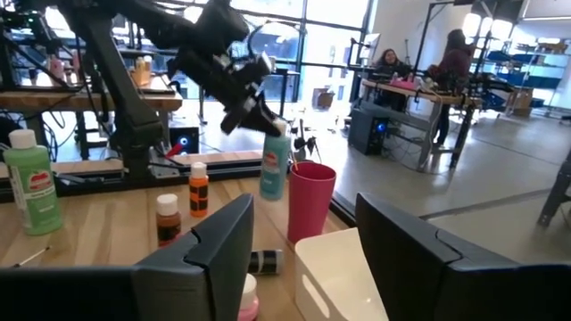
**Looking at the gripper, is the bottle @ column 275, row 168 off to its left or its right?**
That's left.

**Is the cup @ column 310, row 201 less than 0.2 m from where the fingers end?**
No.

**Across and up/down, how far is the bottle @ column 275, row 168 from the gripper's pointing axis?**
You'd move 2.8 cm left and 15.5 cm down.

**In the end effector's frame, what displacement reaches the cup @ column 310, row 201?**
It's 3.0 cm right, 16.9 cm down and 30.8 cm forward in the gripper's frame.

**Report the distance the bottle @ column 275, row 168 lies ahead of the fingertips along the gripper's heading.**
Still 40.9 cm.

